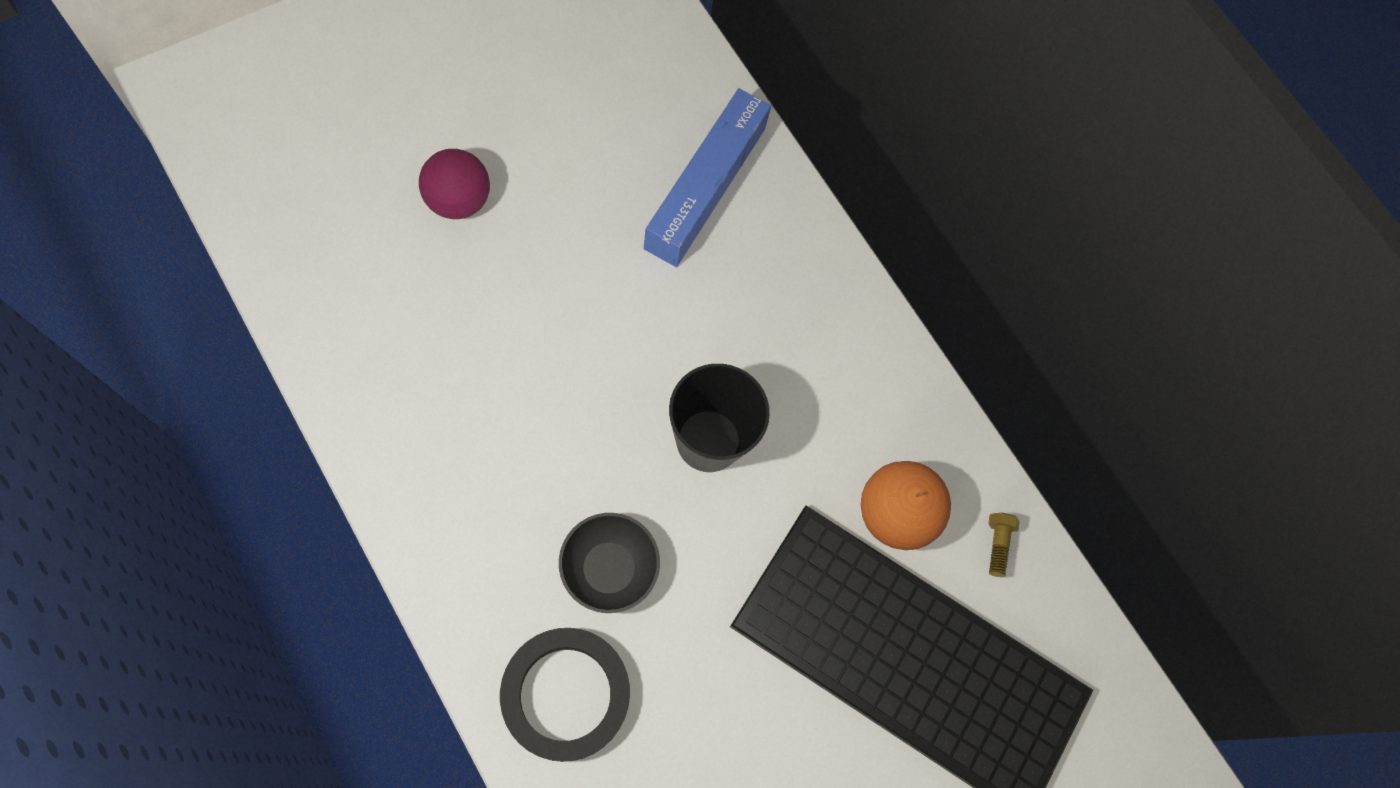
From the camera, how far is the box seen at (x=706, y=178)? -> 1.083 m
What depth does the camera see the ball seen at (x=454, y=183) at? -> 1.037 m
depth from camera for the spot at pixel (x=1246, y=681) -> 1.267 m
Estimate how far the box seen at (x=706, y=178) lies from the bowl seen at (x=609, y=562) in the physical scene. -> 0.378 m
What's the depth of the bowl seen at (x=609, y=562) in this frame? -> 0.997 m
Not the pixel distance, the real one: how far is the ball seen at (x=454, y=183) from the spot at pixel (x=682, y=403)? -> 0.295 m
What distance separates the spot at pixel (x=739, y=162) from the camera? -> 1.117 m
